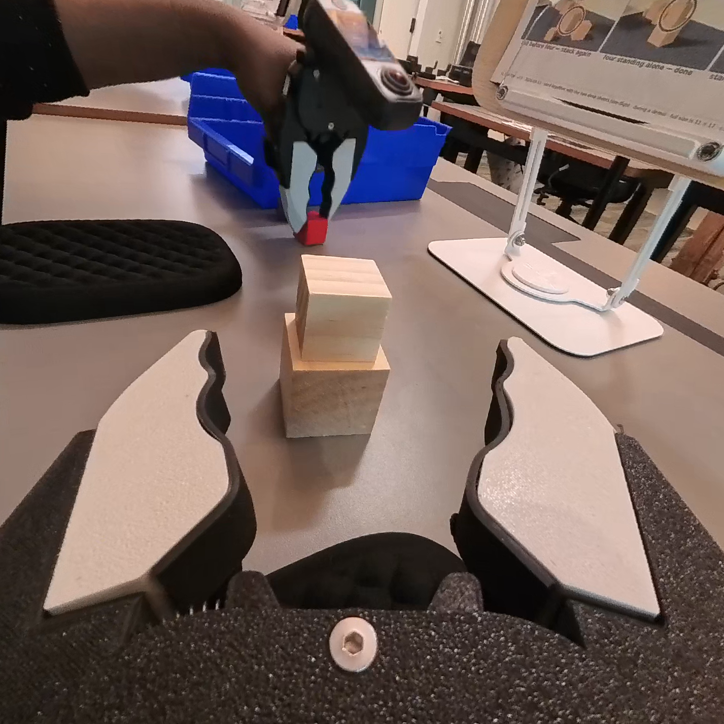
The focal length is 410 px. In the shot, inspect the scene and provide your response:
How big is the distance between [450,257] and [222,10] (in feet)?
0.986

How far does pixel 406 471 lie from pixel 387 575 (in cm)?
7.1

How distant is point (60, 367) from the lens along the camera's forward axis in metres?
0.237

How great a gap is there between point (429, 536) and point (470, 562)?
0.130m

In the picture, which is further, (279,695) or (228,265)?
(228,265)

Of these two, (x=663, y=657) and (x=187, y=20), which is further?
(x=187, y=20)

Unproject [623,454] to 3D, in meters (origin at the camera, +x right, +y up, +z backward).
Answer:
(0.052, -0.018, -0.082)

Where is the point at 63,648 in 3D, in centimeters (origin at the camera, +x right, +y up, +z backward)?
(-3.8, -3.7, -5.2)

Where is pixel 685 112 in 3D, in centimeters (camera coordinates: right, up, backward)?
(22.9, 17.6, -29.1)

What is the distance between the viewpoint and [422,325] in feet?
1.131

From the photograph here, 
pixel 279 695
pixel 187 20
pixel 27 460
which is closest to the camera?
pixel 279 695

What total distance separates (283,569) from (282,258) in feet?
0.981

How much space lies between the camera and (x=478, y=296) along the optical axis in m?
0.410

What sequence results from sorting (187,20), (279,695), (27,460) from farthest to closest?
(187,20) → (27,460) → (279,695)

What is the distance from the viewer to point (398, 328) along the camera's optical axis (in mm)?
336

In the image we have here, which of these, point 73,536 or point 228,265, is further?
point 228,265

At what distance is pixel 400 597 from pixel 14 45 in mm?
435

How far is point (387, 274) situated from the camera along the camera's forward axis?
1.343ft

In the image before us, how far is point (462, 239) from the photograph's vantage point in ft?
1.692

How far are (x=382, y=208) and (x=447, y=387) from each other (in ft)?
1.187

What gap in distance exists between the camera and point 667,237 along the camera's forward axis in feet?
5.747

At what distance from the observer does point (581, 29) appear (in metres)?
0.347

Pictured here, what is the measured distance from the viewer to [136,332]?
0.272 m
